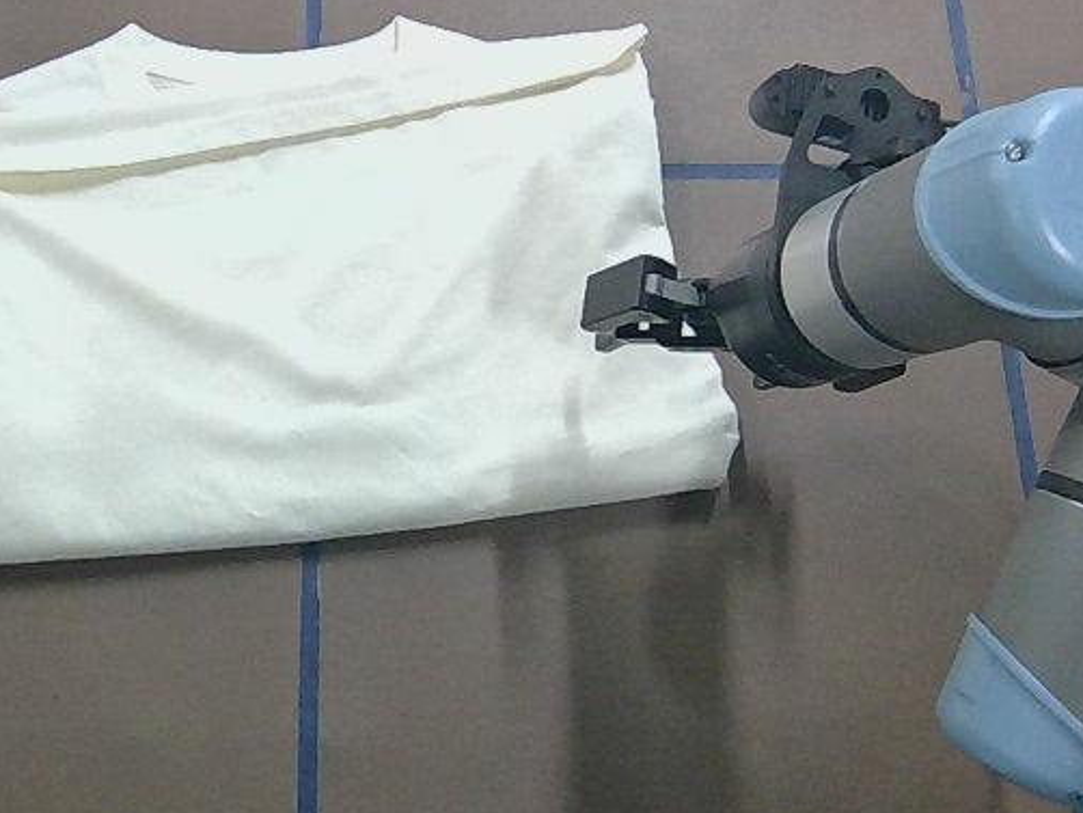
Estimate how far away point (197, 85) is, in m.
0.90
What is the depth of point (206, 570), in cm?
81.6
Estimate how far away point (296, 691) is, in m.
0.79
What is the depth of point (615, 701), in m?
0.79
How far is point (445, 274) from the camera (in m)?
0.86
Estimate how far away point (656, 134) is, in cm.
89.2
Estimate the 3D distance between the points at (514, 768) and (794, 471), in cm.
22.6
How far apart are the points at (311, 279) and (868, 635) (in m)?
0.36
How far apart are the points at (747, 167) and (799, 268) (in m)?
0.29
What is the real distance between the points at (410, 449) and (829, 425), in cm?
23.8
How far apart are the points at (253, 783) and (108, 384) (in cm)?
22.8
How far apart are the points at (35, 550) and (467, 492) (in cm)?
23.3
